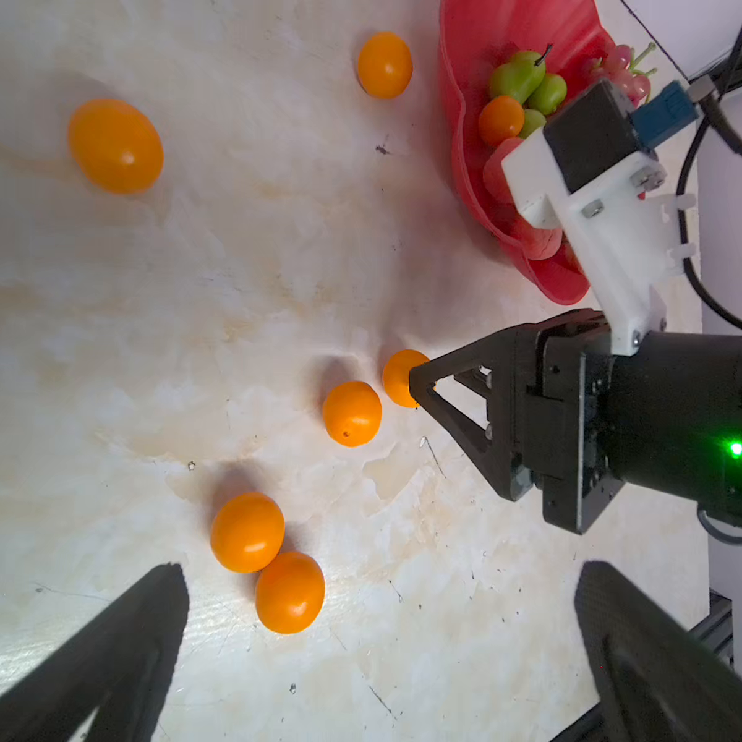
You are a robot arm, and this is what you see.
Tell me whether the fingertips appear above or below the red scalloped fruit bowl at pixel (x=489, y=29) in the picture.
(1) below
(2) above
1
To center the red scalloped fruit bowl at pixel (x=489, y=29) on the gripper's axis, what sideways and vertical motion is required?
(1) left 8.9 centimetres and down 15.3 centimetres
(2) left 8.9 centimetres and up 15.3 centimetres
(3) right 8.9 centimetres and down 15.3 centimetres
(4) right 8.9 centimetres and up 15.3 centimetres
4
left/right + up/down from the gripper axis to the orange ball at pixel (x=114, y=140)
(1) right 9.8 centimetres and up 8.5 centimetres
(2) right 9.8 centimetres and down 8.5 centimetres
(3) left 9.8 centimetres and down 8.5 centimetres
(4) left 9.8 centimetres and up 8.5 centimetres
4
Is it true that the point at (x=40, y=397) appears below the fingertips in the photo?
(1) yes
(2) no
2
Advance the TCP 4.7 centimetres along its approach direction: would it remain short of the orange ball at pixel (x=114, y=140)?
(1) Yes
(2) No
1
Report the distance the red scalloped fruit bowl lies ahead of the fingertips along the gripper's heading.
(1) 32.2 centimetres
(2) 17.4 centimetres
1
